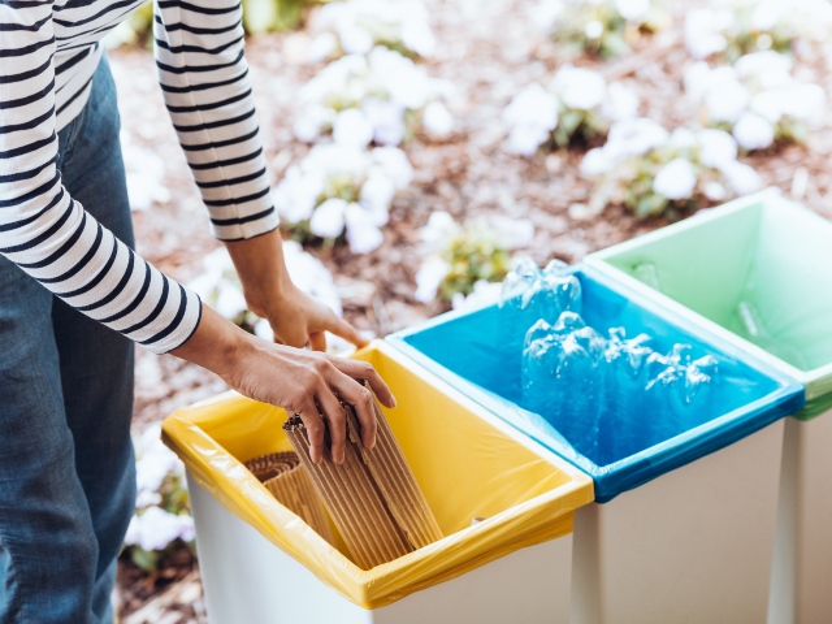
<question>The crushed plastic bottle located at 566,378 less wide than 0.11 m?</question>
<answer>Yes</answer>
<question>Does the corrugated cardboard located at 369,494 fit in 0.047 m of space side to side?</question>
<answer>No</answer>
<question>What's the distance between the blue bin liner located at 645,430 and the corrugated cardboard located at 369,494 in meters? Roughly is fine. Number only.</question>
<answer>0.4</answer>
